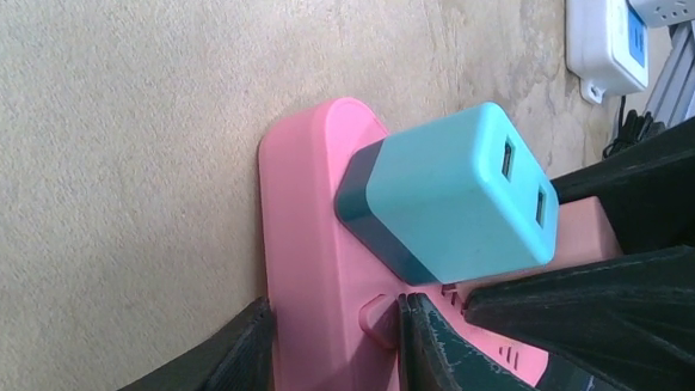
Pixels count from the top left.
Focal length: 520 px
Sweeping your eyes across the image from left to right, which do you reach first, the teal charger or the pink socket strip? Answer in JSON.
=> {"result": "the pink socket strip"}
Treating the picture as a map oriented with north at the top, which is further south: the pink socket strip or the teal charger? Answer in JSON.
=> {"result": "the pink socket strip"}
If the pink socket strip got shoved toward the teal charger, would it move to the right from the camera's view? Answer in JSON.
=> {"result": "yes"}
